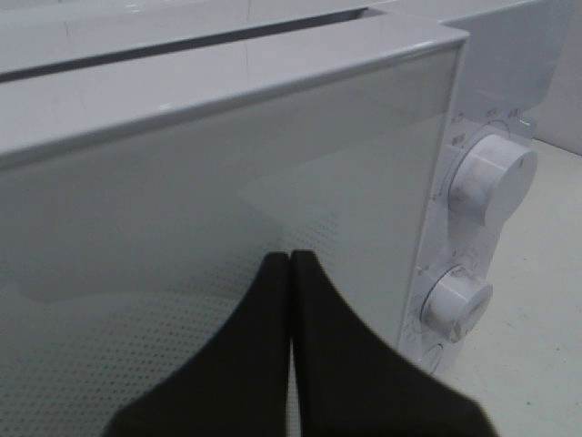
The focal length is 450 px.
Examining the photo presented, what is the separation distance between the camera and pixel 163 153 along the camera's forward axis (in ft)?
0.303

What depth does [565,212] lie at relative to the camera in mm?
492

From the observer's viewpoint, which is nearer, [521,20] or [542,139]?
[521,20]

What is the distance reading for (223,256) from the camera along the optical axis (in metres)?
0.114

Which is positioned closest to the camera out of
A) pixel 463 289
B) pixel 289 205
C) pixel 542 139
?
pixel 289 205

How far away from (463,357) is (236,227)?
0.939ft

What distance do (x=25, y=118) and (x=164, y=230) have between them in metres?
0.034

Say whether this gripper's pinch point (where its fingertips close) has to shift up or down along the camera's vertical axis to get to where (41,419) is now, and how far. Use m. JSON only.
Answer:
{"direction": "down", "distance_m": 0.017}

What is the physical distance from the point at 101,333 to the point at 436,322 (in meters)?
0.179

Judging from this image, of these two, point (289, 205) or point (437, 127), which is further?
point (437, 127)

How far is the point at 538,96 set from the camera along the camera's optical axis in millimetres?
211

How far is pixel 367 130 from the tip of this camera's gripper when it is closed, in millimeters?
57

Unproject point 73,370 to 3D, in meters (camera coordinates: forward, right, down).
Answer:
(0.101, -0.048, 0.038)

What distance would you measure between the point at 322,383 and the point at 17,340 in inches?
2.52

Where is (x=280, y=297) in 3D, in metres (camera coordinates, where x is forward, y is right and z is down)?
(0.093, -0.002, 0.020)

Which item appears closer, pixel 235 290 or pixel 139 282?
pixel 139 282

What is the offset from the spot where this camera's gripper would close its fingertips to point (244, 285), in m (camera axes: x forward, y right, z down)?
(0.004, -0.012, -0.008)

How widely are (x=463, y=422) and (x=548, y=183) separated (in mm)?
573

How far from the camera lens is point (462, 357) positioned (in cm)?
33.6

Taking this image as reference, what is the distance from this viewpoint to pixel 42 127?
0.081 m

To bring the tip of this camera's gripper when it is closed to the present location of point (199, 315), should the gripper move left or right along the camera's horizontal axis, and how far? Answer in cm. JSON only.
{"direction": "left", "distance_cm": 2.3}

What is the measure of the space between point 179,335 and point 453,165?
0.128m

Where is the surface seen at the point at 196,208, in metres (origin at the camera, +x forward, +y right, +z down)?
(0.103, -0.021, 0.002)

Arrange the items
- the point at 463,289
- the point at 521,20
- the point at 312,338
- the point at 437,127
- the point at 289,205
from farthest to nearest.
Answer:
the point at 463,289, the point at 521,20, the point at 437,127, the point at 289,205, the point at 312,338

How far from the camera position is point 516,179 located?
0.619 ft

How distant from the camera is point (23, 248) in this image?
0.083m

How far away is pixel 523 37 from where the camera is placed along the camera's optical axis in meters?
0.180
